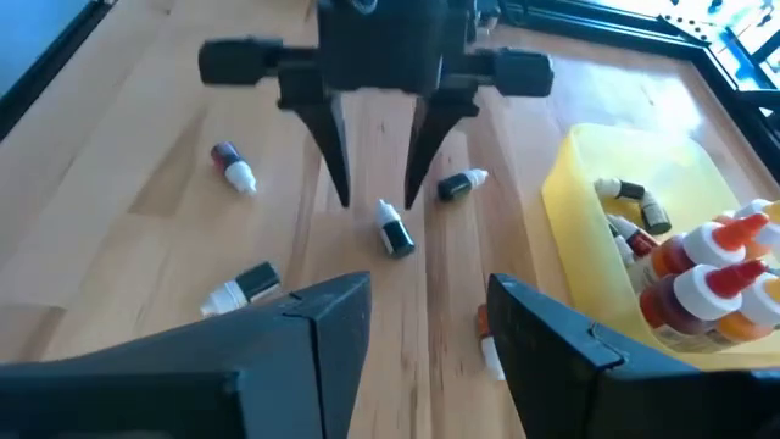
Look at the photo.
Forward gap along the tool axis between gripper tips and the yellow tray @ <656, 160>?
9.8 in

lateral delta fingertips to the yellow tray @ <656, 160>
8.6 in to the right

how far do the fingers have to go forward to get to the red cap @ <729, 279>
3.3 in

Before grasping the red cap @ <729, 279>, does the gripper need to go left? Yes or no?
no

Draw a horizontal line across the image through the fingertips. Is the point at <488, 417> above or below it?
below

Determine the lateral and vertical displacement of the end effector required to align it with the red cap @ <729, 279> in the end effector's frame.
6.3 in to the right / 1.7 in down

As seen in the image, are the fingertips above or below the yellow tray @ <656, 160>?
below

